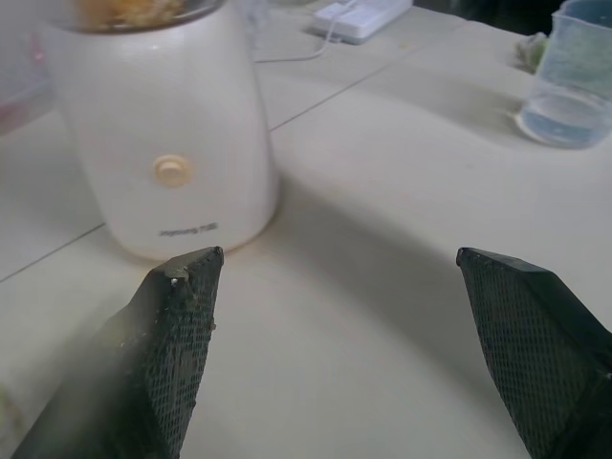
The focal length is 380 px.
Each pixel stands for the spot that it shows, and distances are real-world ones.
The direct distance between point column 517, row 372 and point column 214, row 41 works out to 7.8 in.
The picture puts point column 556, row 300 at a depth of 2.6 in.
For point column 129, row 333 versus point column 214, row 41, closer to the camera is point column 129, row 333.
